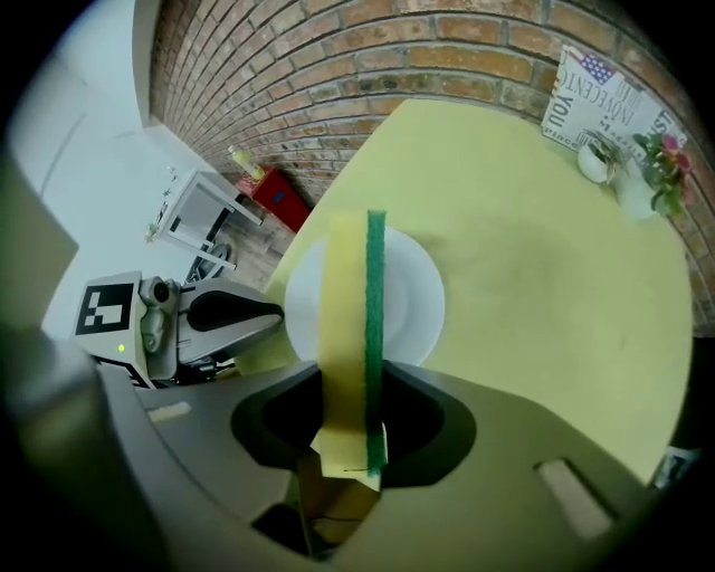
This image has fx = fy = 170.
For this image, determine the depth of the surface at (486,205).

15.0 cm from the camera.

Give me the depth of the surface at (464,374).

That's 11.7 cm.

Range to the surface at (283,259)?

Roughly 21.3 cm.

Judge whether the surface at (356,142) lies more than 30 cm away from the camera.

Yep.

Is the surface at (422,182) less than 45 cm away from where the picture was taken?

Yep.

